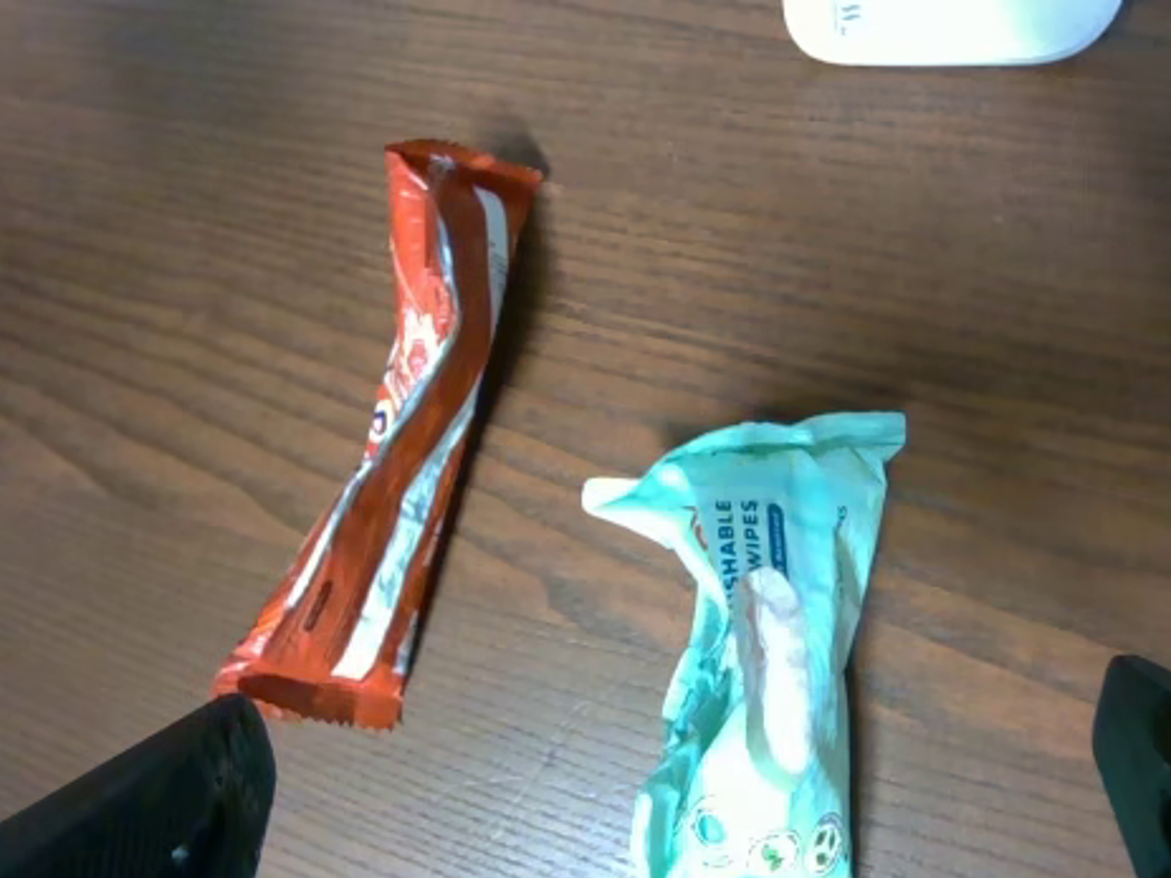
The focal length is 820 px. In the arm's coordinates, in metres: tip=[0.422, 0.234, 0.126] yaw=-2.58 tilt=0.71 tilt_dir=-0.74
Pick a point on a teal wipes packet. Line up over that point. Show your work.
Teal wipes packet: pixel (760, 497)
Going straight down, the gripper lands at: (751, 713)
Gap right in the picture ~ 0.003 m
Gap up in the picture ~ 0.049 m
Picture right, in the arm's axes = (cos(yaw), sin(yaw)) = (cos(-2.58), sin(-2.58)) = (-0.846, -0.533)
Picture up, in the arm's axes = (-sin(yaw), cos(yaw)) = (0.533, -0.846)
Move = gap right * picture right + gap up * picture up = 0.003 * (-0.846, -0.533) + 0.049 * (0.533, -0.846) = (0.024, -0.043) m
New position = tip + move = (0.422, 0.234) + (0.024, -0.043) = (0.446, 0.191) m
Length of the move = sqrt(0.024**2 + (-0.043)**2) = 0.049 m
Lined up before moving (within 0.02 m)? 0.049 >= 0.02, so no
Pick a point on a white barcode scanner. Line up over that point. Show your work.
White barcode scanner: pixel (1002, 41)
Going straight down, the gripper lands at: (751, 713)
Gap right in the picture ~ 0.072 m
Gap up in the picture ~ 0.179 m
Picture right, in the arm's axes = (cos(yaw), sin(yaw)) = (cos(-2.58), sin(-2.58)) = (-0.846, -0.533)
Picture up, in the arm's axes = (-sin(yaw), cos(yaw)) = (0.533, -0.846)
Move = gap right * picture right + gap up * picture up = 0.072 * (-0.846, -0.533) + 0.179 * (0.533, -0.846) = (0.034, -0.190) m
New position = tip + move = (0.422, 0.234) + (0.034, -0.190) = (0.456, 0.044) m
Length of the move = sqrt(0.034**2 + (-0.190)**2) = 0.193 m
Lined up before moving (within 0.02 m)? 0.193 >= 0.02, so no
